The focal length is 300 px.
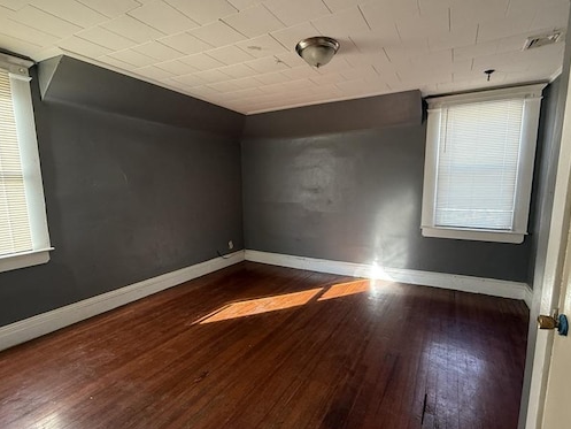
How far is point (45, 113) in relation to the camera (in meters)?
2.79

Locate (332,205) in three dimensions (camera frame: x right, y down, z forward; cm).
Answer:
(71, -12, 449)

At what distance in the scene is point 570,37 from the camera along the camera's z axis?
1129 mm

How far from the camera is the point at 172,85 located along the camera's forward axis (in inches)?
127

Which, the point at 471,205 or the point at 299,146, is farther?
the point at 299,146

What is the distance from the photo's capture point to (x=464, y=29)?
2.06 m

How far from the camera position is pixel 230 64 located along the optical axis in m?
2.66

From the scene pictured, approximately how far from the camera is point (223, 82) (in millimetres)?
3108

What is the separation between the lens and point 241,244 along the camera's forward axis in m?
5.32

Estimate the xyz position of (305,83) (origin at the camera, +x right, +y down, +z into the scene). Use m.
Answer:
(0.20, -1.32, 3.14)

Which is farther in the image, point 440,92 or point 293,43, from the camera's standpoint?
point 440,92

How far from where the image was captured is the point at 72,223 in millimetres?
2999

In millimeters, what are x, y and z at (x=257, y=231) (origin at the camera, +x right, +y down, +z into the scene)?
(-470, 314, 5213)

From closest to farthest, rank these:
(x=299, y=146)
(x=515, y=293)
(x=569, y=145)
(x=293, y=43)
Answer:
(x=569, y=145)
(x=293, y=43)
(x=515, y=293)
(x=299, y=146)

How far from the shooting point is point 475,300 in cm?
338

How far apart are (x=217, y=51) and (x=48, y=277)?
8.26 ft

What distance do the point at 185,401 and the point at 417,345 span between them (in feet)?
6.11

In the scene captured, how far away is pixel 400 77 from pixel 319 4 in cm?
151

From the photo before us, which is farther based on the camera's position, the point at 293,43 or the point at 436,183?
the point at 436,183

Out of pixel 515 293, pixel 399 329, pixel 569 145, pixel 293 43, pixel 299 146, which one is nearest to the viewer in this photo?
pixel 569 145

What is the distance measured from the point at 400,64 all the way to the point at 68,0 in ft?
7.80

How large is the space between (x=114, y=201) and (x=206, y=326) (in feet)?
5.60

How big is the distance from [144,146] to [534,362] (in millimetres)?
3921
